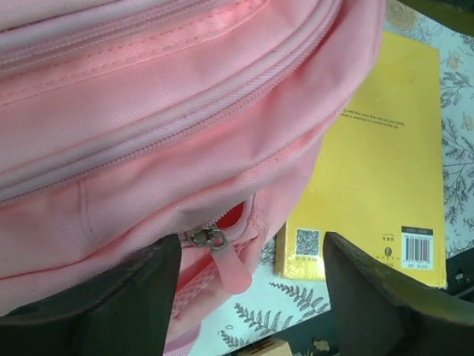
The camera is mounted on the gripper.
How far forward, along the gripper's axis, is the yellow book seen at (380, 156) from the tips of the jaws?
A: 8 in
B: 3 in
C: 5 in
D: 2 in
C: 5 in
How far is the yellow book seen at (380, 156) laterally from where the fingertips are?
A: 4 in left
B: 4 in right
B: 4 in right
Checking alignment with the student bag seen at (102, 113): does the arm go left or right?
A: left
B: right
A: left
